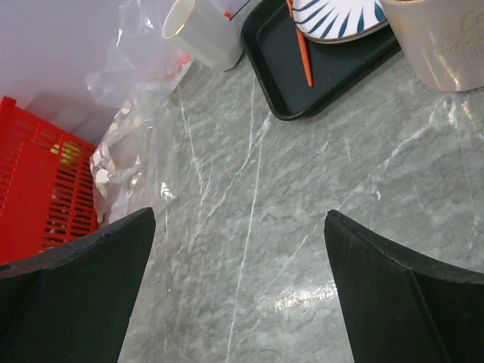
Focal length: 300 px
Tell me how far into the scene the beige cup seen at <439, 33> sits, measured from the camera.
about 19.8 centimetres
Which way, and how far, should the hand shift sideways to be centered on the beige cup seen at <439, 33>?
right: 13.4 centimetres
